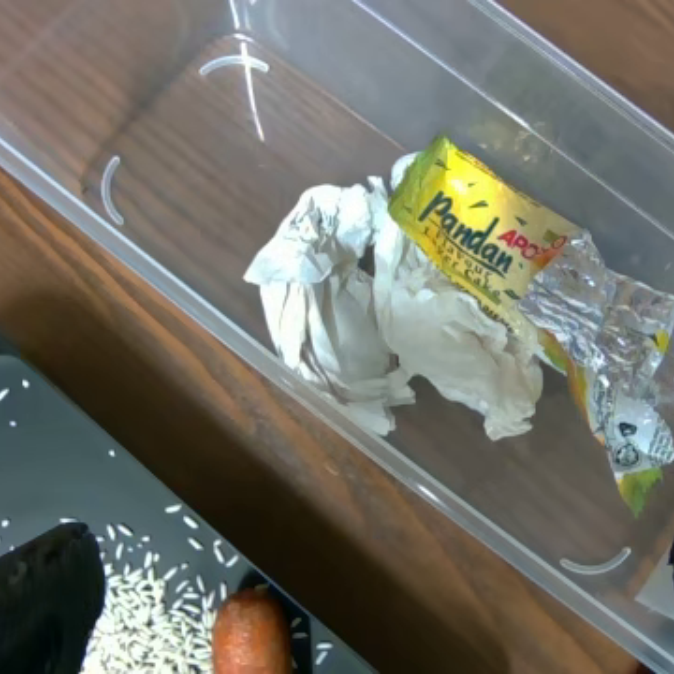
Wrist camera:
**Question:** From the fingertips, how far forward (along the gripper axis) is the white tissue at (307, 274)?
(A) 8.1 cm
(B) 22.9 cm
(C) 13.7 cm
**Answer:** C

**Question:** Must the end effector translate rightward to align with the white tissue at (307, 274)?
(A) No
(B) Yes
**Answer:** A

